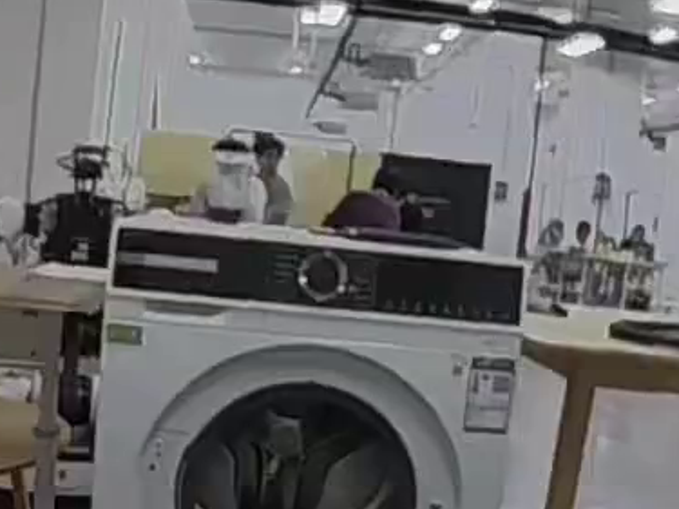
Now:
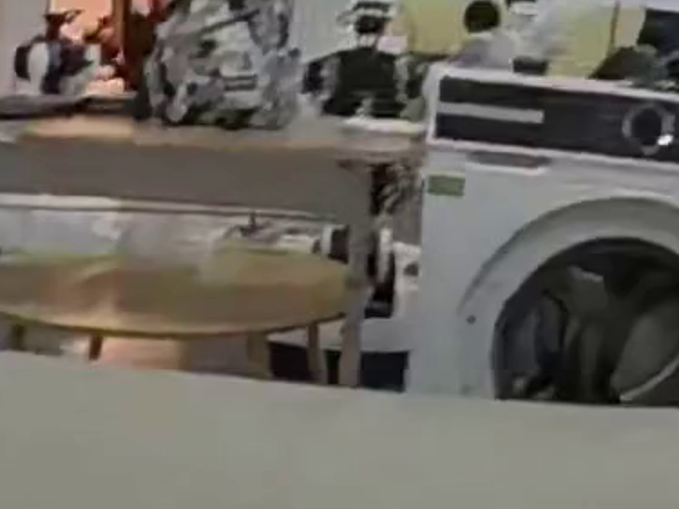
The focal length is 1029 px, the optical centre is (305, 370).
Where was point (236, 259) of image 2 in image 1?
out of view
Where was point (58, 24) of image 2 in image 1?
out of view
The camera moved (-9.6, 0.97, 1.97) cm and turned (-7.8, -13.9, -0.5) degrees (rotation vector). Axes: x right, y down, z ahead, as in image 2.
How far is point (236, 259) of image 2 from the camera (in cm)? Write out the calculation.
In image 1: out of view, so can't triangulate
Estimated depth ≈ 206.8 cm
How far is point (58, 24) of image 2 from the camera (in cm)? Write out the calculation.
In image 1: out of view, so can't triangulate
Estimated depth ≈ 364.0 cm
